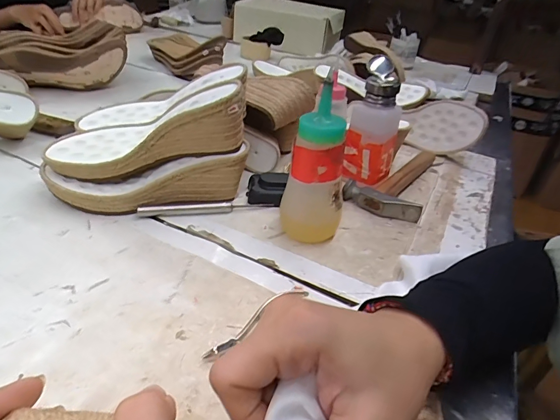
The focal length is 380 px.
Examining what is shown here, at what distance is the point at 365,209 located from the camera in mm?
466

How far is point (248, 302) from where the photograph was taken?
323mm

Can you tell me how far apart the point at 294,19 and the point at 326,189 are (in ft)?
2.788

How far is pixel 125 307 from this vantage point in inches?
12.13

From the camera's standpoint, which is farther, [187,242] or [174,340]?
[187,242]

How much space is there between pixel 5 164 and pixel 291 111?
363mm

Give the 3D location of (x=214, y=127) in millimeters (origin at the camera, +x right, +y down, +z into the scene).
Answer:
(-67, -84, 393)

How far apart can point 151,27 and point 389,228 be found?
1197 millimetres

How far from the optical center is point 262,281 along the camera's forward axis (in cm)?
35.0

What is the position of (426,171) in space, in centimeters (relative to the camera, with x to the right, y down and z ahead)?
(21.8, -5.7, 57.0)

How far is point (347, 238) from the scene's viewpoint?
0.418 metres

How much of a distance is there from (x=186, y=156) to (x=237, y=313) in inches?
7.75

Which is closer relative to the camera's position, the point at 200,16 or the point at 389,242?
the point at 389,242

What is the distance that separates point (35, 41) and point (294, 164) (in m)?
0.654

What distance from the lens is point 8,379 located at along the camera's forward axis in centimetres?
24.2

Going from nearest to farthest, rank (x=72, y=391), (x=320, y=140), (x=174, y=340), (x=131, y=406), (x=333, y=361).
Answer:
(x=131, y=406)
(x=333, y=361)
(x=72, y=391)
(x=174, y=340)
(x=320, y=140)

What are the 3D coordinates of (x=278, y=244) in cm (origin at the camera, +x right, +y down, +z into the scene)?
(-0.2, 3.6, 39.5)

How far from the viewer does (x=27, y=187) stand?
0.436 m

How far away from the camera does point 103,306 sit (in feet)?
1.007

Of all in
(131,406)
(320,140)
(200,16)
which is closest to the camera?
(131,406)

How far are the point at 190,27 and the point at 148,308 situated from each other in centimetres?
128.8

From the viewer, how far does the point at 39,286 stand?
314mm

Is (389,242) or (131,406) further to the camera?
(389,242)
